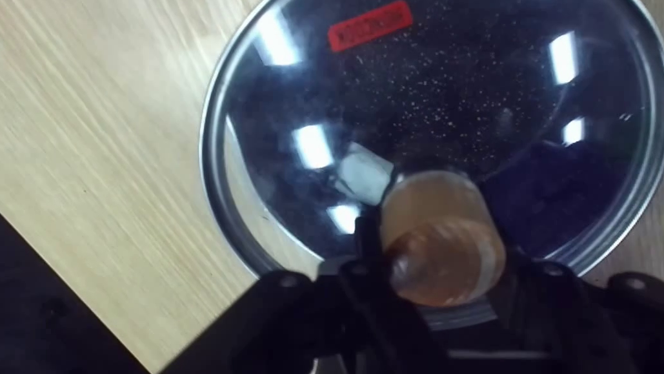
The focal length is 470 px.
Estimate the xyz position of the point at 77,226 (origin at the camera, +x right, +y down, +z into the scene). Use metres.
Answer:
(-0.191, 0.030, 0.360)

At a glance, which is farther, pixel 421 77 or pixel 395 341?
pixel 421 77

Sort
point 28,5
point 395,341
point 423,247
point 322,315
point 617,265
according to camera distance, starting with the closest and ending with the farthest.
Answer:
point 395,341
point 322,315
point 423,247
point 28,5
point 617,265

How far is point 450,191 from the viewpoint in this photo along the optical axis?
5.97 inches

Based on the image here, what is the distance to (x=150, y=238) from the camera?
0.360 metres

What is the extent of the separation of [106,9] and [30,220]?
0.614 feet

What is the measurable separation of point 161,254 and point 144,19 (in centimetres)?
18.0

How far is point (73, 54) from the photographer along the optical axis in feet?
0.924

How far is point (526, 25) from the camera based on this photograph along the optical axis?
0.170 m

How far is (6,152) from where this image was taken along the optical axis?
0.328 m

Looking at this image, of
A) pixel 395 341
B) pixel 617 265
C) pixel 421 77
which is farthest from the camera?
pixel 617 265

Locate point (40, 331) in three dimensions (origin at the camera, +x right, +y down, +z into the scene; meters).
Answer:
(-0.958, 0.478, 1.587)

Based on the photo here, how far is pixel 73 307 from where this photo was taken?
4.921 ft

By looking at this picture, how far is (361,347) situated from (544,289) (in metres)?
0.048

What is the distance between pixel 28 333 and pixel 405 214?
1840mm

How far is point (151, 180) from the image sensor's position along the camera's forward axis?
0.328 m

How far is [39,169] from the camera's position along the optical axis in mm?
333

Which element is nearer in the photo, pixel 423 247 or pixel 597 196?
pixel 423 247

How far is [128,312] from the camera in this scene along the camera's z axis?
0.412 metres

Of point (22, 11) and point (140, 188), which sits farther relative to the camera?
point (140, 188)

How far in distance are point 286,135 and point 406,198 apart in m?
0.059

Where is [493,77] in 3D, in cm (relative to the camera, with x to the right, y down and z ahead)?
(6.1, -4.1, 17.7)
